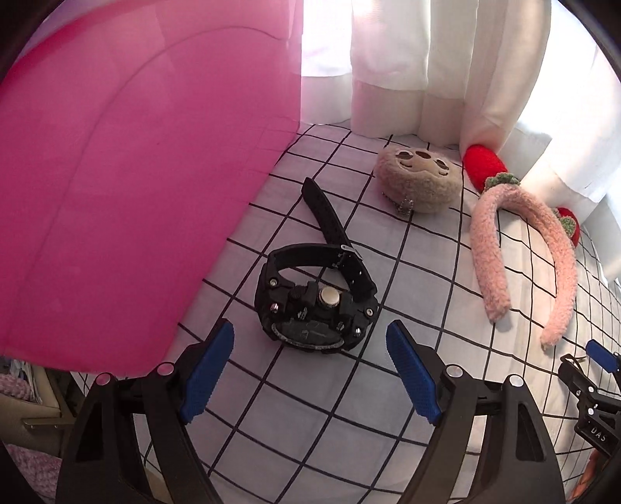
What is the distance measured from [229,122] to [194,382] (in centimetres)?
13.9

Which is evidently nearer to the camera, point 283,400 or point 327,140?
point 283,400

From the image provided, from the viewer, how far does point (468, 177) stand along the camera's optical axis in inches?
8.47

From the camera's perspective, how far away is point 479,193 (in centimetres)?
20.5

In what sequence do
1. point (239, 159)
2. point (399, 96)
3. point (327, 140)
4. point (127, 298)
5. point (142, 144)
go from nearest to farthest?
point (142, 144)
point (127, 298)
point (239, 159)
point (399, 96)
point (327, 140)

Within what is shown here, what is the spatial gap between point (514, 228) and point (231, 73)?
0.28 meters

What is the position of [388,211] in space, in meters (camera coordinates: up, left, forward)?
(0.041, -0.067, 0.194)

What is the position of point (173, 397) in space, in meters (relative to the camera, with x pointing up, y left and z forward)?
(-0.045, 0.045, 0.059)

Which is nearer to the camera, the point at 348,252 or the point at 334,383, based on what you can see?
the point at 334,383

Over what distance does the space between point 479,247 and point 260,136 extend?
19.7 centimetres

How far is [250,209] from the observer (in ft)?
0.66

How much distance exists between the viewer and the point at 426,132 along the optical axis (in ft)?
0.79

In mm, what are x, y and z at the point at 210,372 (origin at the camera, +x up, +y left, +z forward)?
(-45, 40, 80)

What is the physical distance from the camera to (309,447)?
0.11 m

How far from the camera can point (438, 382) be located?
6.6cm

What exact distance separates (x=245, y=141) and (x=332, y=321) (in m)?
0.13

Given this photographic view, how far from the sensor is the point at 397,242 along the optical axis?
0.18 metres

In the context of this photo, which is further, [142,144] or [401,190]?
[401,190]

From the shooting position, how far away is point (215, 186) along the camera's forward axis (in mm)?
140

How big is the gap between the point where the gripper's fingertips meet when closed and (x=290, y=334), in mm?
14

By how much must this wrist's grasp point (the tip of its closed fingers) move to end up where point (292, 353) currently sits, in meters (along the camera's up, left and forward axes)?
(-0.025, 0.011, 0.012)

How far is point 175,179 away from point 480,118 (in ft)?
0.93

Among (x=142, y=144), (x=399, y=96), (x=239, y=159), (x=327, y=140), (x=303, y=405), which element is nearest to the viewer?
(x=142, y=144)

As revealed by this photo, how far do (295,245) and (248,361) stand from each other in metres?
0.08

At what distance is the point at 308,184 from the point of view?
0.638 feet

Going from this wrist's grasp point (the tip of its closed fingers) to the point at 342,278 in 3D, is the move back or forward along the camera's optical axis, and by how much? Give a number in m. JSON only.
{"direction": "forward", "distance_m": 0.035}

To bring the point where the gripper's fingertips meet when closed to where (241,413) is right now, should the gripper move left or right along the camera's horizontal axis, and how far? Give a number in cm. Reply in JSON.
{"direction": "left", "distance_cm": 4.3}
